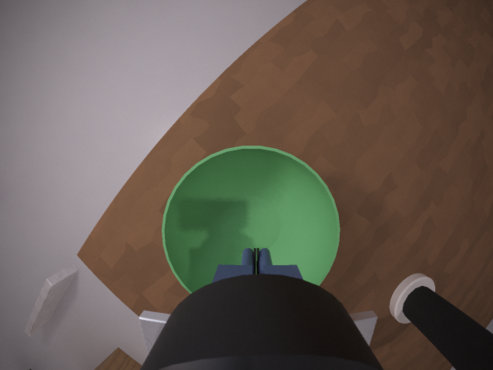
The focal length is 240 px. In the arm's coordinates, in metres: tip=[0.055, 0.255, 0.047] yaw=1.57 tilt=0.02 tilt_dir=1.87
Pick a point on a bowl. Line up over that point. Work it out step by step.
Bowl: pixel (249, 215)
Going straight down, the gripper lands at: (252, 220)
Error right in the image ≈ -0.003 m
Error up in the image ≈ 0.006 m
Image right, in the arm's axes = (cos(yaw), sin(yaw)) = (cos(1.57), sin(1.57)) = (0.001, 1.000)
Image up, in the arm's axes = (-sin(yaw), cos(yaw)) = (-1.000, 0.001)
Move = error right × image right + error up × image up = -0.003 × (0.001, 1.000) + 0.006 × (-1.000, 0.001) = (-0.006, -0.003) m
New position = tip + move = (0.055, 0.255) + (-0.006, -0.003) = (0.049, 0.252) m
Length of the move = √((-0.006)² + (-0.003)²) = 0.007 m
Lined up before the move (within 0.02 m)? 0.007 < 0.02, so yes
